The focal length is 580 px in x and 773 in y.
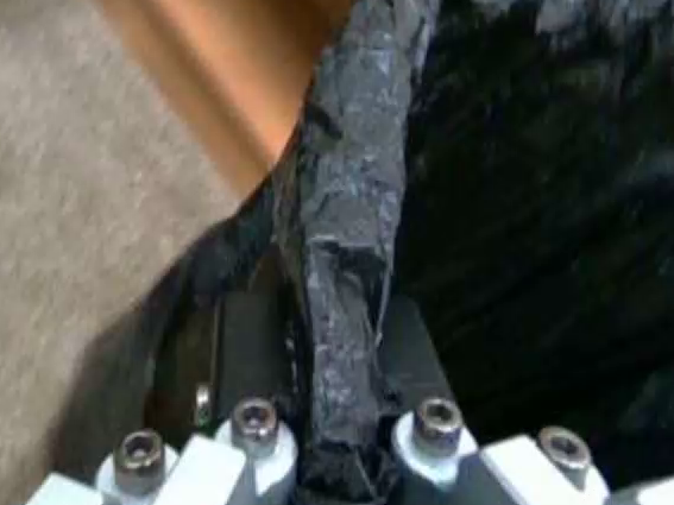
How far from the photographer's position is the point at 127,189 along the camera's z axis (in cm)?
51.9

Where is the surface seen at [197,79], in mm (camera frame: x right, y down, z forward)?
(-145, -135, 589)

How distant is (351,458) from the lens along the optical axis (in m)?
0.092

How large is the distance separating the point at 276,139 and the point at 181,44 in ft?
0.397

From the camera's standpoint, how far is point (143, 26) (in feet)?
1.929

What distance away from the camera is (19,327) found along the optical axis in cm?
38.8

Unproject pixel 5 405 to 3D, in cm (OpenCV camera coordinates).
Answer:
(-22.3, 7.7, 35.9)

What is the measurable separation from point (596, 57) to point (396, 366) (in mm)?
111

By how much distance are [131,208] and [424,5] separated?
0.434m

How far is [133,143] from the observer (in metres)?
0.549

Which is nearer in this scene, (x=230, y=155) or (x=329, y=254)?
(x=329, y=254)

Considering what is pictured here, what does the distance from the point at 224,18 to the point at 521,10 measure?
0.522 meters

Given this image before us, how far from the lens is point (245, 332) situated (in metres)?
0.109

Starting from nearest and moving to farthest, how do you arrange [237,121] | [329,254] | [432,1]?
1. [329,254]
2. [432,1]
3. [237,121]

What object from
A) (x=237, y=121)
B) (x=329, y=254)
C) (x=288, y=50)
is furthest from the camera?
(x=288, y=50)

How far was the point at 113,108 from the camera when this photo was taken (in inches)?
21.58

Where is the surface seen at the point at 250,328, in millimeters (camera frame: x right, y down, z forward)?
(-17, 11, 110)

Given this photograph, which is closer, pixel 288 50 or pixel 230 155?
pixel 230 155

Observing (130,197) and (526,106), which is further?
(130,197)

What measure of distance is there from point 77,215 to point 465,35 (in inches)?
15.79

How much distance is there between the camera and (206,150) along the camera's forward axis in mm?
617

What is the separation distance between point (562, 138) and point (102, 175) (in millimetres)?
421

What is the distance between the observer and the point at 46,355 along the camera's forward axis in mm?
394
